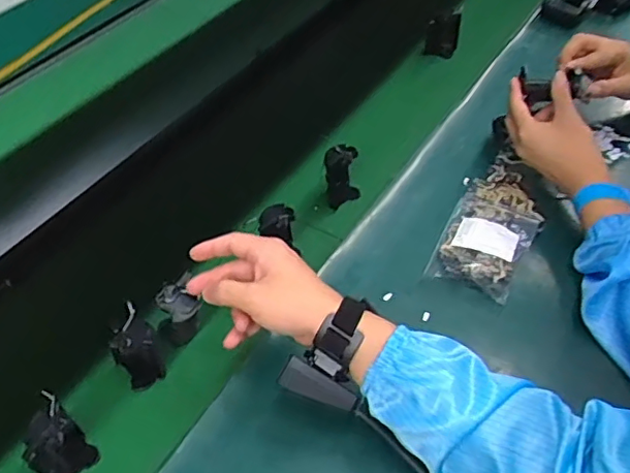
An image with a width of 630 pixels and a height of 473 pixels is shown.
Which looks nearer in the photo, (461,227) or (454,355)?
(454,355)

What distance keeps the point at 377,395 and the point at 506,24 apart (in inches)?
33.21

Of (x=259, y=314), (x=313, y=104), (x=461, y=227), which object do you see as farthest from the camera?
(x=313, y=104)

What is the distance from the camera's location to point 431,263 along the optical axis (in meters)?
0.671

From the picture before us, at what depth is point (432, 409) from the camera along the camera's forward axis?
0.465 metres

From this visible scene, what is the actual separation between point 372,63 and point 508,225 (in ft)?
2.890

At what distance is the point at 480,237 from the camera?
2.212ft

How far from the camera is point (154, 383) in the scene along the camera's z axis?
0.592 m

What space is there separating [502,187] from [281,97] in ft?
2.765

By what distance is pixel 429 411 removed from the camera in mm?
466

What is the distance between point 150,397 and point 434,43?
670mm

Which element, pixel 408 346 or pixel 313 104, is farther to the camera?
pixel 313 104

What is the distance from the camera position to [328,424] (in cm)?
55.4

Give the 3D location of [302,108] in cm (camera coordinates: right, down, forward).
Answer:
(-3.3, -32.3, 152.0)

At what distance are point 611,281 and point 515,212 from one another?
0.530 ft

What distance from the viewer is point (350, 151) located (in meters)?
0.717

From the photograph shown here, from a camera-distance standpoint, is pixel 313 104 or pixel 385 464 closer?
pixel 385 464

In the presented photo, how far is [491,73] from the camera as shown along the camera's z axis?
872 millimetres

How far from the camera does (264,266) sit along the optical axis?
52.7cm

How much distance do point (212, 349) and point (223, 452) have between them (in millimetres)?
102

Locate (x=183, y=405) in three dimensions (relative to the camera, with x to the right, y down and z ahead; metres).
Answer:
(-0.128, 0.165, 0.585)

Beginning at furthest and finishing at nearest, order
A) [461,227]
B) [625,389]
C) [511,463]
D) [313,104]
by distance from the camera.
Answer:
[313,104], [461,227], [625,389], [511,463]

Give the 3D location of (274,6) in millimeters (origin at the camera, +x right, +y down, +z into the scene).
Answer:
(-79, -446, 1164)
